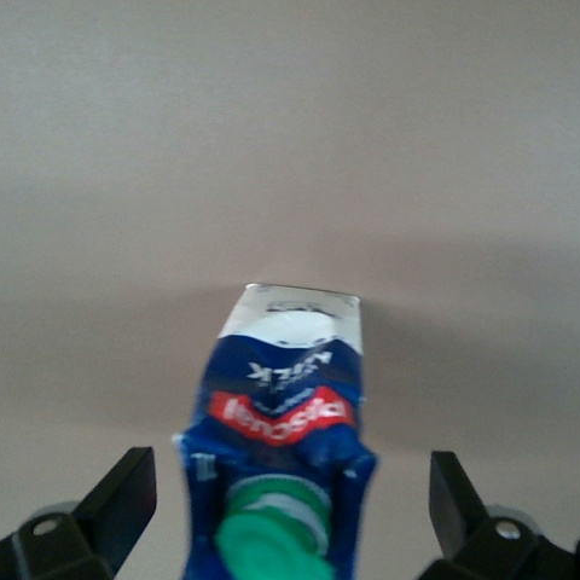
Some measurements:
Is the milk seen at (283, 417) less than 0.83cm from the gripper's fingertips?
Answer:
No
